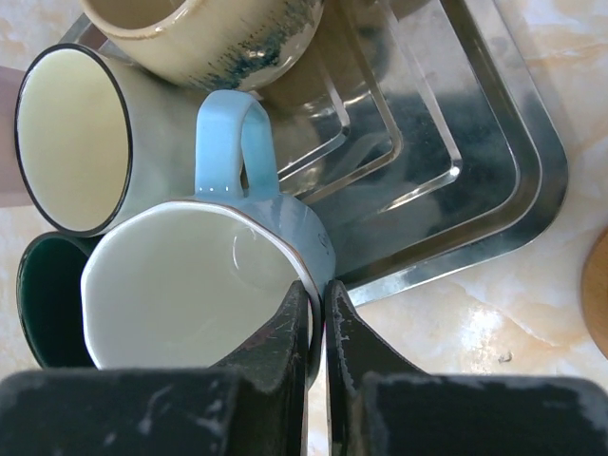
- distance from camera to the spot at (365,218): 22.1 centimetres
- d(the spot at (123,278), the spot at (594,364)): 20.1 centimetres
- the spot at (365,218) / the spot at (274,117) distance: 8.2 centimetres
